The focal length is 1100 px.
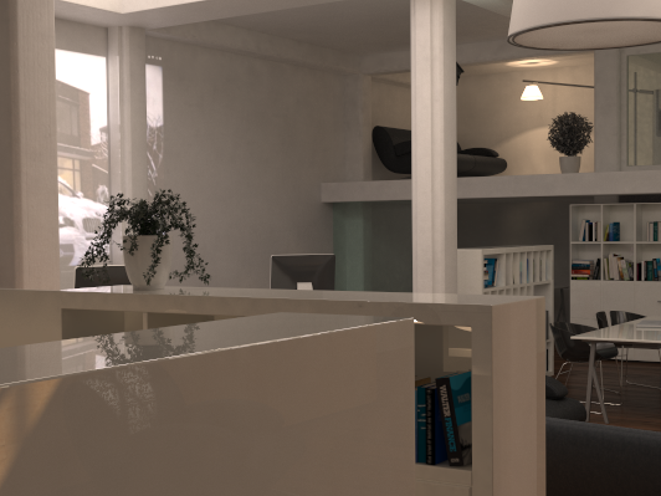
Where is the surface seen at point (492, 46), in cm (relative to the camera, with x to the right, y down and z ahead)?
(277, -344, 1912)

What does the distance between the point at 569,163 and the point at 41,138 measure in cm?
1310

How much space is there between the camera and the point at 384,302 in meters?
4.43

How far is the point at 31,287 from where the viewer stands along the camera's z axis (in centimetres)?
736

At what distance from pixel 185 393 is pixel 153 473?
0.21 m

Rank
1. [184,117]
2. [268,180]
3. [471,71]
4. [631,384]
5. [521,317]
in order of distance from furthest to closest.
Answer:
[471,71]
[268,180]
[184,117]
[631,384]
[521,317]

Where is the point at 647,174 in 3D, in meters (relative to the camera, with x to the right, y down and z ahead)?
(4.77, -1.10, 16.88)

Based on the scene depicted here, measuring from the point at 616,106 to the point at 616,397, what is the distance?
5806 mm

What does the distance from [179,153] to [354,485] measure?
1365 cm

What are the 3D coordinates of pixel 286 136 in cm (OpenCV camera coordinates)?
(-77, -193, 1904)

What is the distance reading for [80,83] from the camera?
14822 millimetres

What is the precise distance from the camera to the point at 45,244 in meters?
7.46

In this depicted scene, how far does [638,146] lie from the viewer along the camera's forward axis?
59.2 feet

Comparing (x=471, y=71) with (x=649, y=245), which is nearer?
(x=649, y=245)

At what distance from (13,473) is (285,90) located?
17125mm

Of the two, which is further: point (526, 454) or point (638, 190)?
point (638, 190)

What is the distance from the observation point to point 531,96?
21694mm

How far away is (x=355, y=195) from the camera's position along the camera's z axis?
64.2 ft

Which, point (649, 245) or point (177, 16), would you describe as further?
point (649, 245)

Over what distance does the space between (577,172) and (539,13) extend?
11234mm

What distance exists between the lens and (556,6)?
8.11 metres

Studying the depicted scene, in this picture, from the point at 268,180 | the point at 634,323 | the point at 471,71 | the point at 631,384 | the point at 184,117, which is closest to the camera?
the point at 634,323

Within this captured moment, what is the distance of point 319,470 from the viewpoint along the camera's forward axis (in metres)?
3.16
